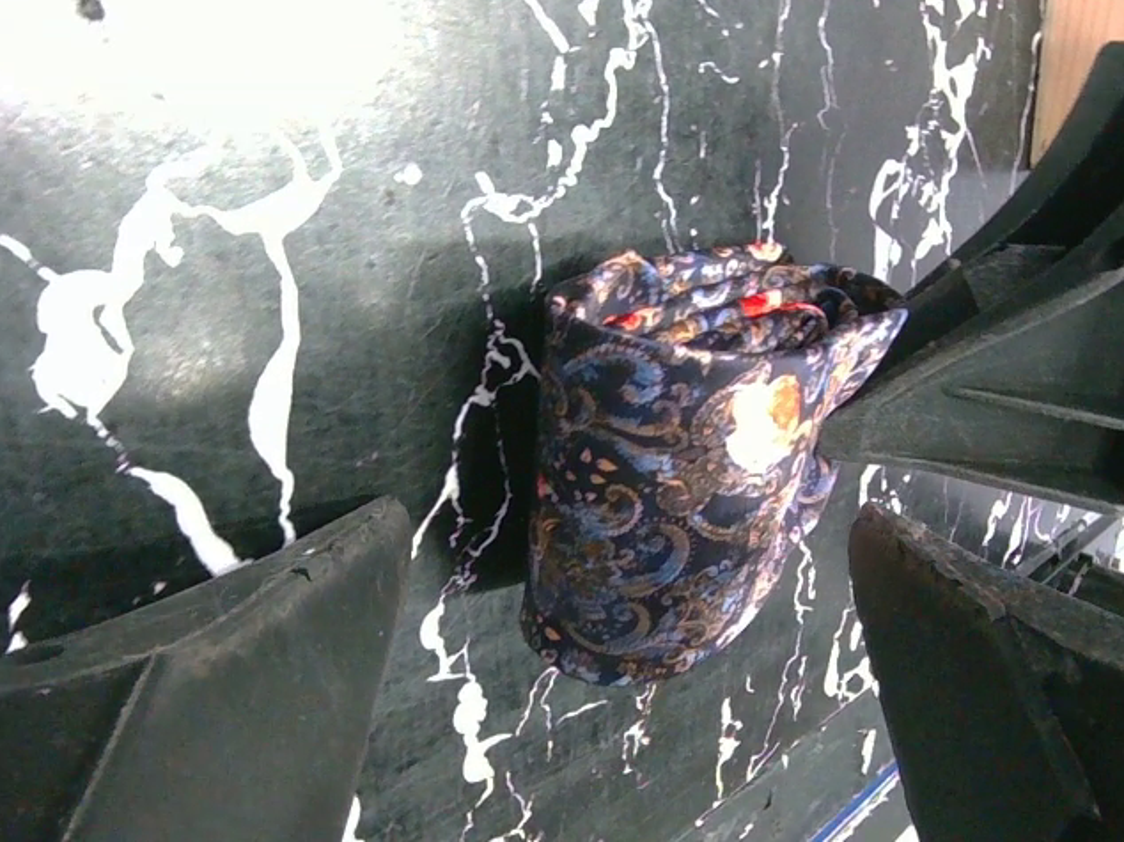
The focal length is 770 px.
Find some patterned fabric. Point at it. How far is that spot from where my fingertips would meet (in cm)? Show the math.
Where the fingertips would meet: at (626, 515), depth ≈ 14.9 cm
Patterned fabric: at (686, 406), depth ≈ 13.2 cm
Ahead = object depth - fingertip depth = 13.2 - 14.9 = -1.7 cm
Right of the fingertips ≈ 1.1 cm
Down from the fingertips ≈ -2.1 cm
Distance = sqrt(ahead^2 + right^2 + down^2) = sqrt((-1.7)^2 + 1.1^2 + (-2.1)^2) = 2.9 cm
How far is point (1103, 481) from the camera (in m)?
0.19
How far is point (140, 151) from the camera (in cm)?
10.7
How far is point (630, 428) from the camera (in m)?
0.14
